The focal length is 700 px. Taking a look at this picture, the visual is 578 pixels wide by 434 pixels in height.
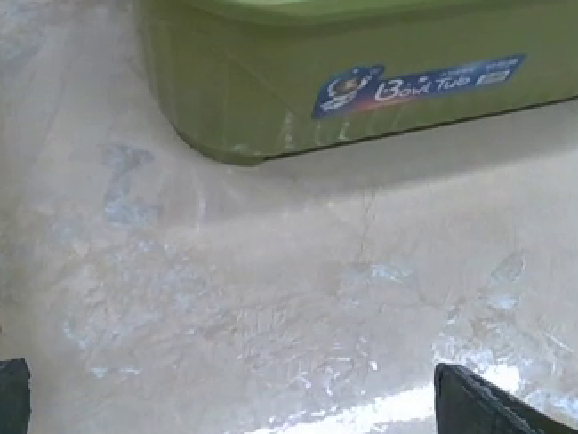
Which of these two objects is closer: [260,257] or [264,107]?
[264,107]

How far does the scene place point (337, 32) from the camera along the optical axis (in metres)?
0.305

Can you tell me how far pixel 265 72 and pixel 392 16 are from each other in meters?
0.061

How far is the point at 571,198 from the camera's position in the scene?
455 millimetres

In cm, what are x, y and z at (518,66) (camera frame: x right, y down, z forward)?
(12.6, -8.2, 39.1)

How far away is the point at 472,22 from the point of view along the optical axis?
1.084 feet

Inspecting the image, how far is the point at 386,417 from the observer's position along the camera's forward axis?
0.376 metres

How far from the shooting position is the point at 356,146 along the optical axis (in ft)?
1.476

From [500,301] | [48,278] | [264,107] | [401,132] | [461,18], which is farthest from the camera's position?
[401,132]

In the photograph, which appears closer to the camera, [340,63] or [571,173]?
[340,63]

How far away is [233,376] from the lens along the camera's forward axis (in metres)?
0.375

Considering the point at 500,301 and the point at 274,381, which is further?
the point at 500,301

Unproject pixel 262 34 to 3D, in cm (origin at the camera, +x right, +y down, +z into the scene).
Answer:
(-1.1, -7.6, 29.6)

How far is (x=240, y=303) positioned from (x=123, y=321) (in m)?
0.066

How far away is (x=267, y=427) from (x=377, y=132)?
182mm

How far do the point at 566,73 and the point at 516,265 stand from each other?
4.63 inches

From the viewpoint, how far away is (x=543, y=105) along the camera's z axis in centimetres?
48.4

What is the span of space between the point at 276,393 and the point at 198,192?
129 millimetres

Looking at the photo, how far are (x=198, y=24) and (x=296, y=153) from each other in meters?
0.154

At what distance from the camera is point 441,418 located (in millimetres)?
140

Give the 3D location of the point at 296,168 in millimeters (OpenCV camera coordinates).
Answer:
(4, -30, 437)

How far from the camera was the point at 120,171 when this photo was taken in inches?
16.51

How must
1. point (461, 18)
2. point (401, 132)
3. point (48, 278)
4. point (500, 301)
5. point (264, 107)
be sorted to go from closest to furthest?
point (461, 18) → point (264, 107) → point (48, 278) → point (500, 301) → point (401, 132)
